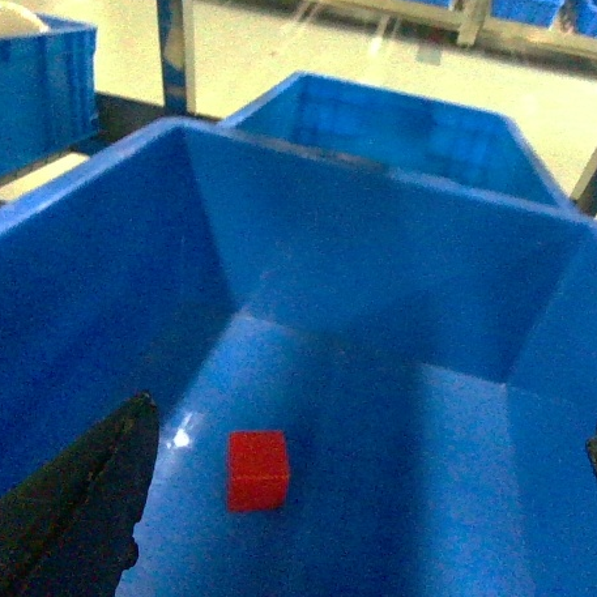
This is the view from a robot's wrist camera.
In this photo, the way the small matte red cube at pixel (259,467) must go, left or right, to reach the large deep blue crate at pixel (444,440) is right.
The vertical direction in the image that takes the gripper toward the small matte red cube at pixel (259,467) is down.
